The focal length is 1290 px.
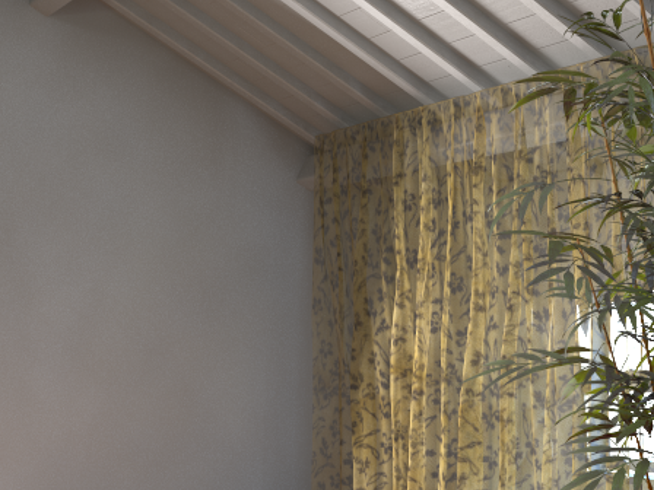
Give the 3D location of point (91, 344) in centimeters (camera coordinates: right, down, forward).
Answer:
(-138, 58, 748)

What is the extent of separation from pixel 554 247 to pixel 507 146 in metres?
12.4

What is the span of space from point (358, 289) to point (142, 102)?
1889cm

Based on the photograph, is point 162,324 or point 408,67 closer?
point 408,67

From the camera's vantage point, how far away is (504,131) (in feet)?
50.9

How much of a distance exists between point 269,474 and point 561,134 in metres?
7.81

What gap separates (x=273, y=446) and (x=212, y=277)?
113 cm

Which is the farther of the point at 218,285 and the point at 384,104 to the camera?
the point at 218,285

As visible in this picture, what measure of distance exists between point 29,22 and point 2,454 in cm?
248

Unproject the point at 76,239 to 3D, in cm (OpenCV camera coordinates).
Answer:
(-146, -3, 747)

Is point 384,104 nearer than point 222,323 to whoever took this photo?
Yes

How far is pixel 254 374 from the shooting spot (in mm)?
8017

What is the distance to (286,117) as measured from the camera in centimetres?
793

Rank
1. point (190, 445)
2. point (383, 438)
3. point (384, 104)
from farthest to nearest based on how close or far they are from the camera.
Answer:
point (383, 438) → point (190, 445) → point (384, 104)

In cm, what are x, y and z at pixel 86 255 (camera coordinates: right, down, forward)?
(-140, 6, 750)

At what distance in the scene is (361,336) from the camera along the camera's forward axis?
25.5 metres

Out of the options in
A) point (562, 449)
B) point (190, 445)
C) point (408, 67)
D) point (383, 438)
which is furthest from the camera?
point (383, 438)

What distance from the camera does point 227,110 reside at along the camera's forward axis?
8.03 meters

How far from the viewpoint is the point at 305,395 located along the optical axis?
26.9ft

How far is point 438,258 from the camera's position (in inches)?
673

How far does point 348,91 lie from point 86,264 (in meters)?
1.82

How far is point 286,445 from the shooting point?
810 cm

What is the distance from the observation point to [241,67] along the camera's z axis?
7.68m
